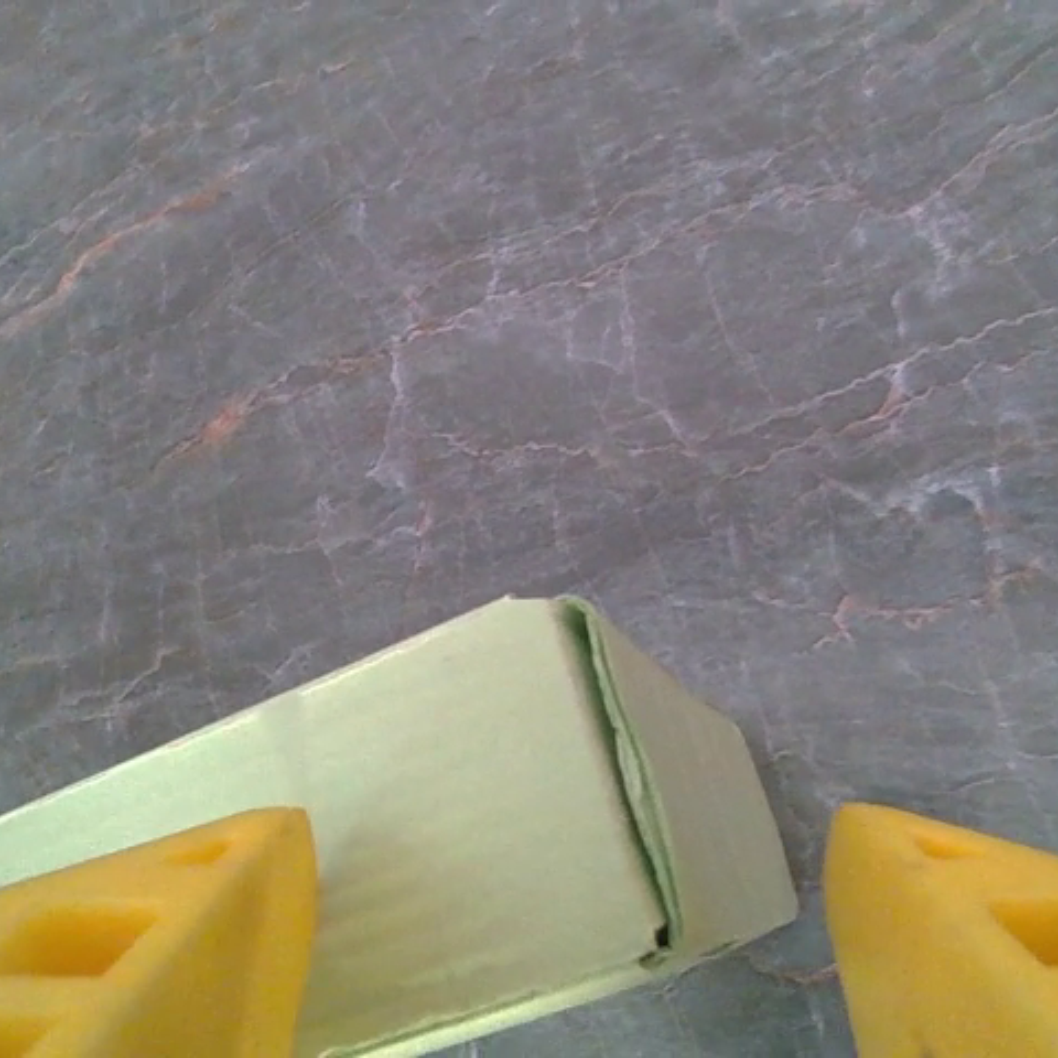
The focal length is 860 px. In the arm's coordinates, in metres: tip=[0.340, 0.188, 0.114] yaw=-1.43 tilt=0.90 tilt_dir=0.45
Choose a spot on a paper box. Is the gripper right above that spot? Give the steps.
Paper box: at (545, 832)
Going straight down, the gripper lands at: (570, 846)
Offset right in the picture ≈ -0.002 m
Offset up in the picture ≈ 0.001 m
Picture right, in the arm's axes = (cos(yaw), sin(yaw)) = (cos(-1.43), sin(-1.43)) = (0.140, -0.990)
Picture up, in the arm's axes = (-sin(yaw), cos(yaw)) = (0.990, 0.140)
Move = offset right × picture right + offset up × picture up = -0.002 × (0.140, -0.990) + 0.001 × (0.990, 0.140) = (0.001, 0.002) m
New position = tip + move = (0.340, 0.188) + (0.001, 0.002) = (0.341, 0.190) m
Distance to move = √(0.001² + 0.002²) = 0.002 m
Lined up (within 0.02 m)? 0.002 < 0.02, so yes
